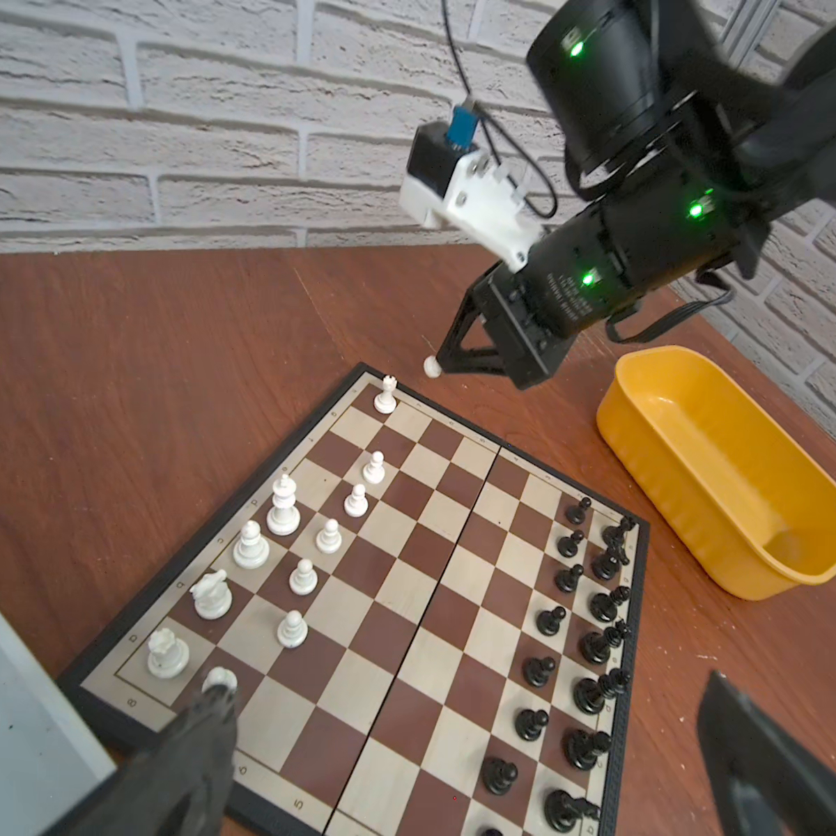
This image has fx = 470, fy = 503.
Q1. Would taping a card over the right half of the image leave the black pawn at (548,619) mostly uncovered?
[a] no [b] yes
A1. [a] no

Q2. Would the black pawn get closer to the centre if the camera's view shifted right?
[a] yes [b] no
A2. [a] yes

